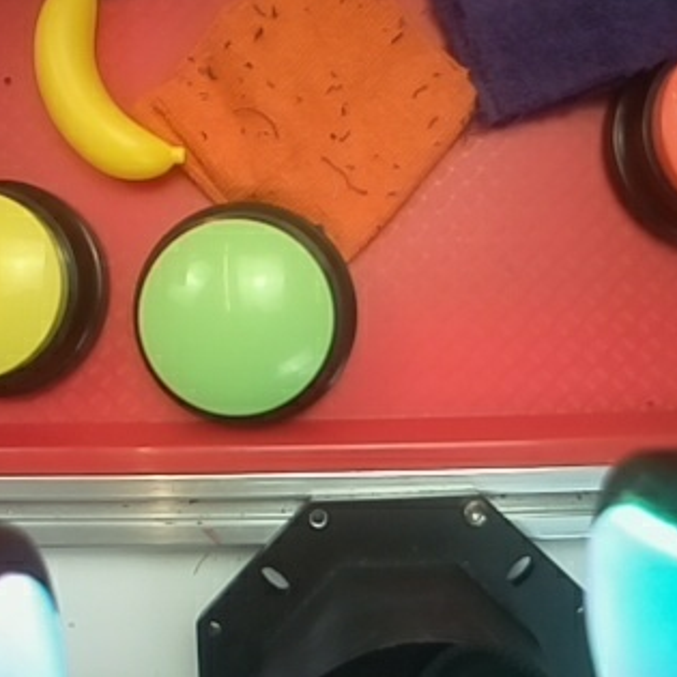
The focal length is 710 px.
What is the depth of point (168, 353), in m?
0.253
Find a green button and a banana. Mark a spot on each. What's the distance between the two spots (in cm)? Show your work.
Green button: pixel (241, 314), depth ≈ 25.1 cm
Banana: pixel (87, 84), depth ≈ 26.9 cm
Gap in the image plane ≈ 10.8 cm
Depth gap = 26.9 - 25.1 = 1.8 cm
Straight-line distance = √(gap in the image plane² + depth gap²) = √(10.8² + 1.8²) = 10.9 cm
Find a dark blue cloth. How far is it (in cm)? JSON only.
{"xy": [564, 26], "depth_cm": 27.2}
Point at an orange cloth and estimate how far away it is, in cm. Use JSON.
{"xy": [317, 89], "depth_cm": 27.6}
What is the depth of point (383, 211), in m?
0.283
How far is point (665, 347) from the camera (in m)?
0.290
